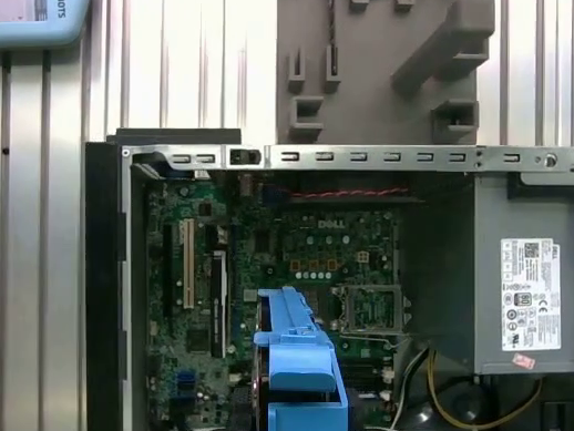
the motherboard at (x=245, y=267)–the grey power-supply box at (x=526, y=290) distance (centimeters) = 24.0
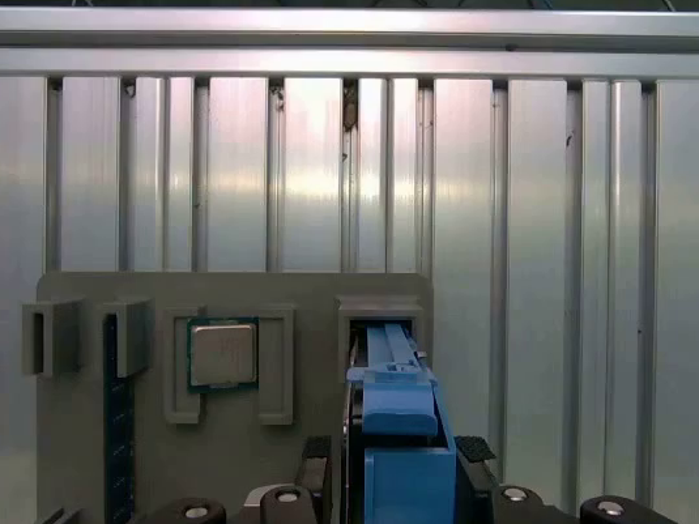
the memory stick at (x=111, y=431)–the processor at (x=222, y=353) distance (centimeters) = 6.3
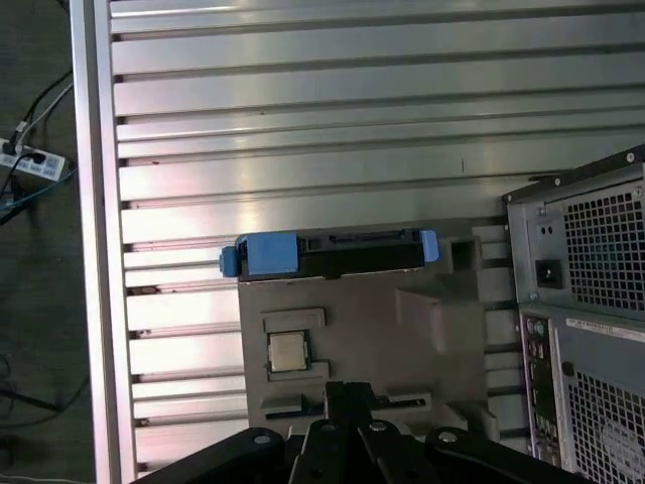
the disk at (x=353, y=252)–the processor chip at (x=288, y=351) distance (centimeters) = 16.6
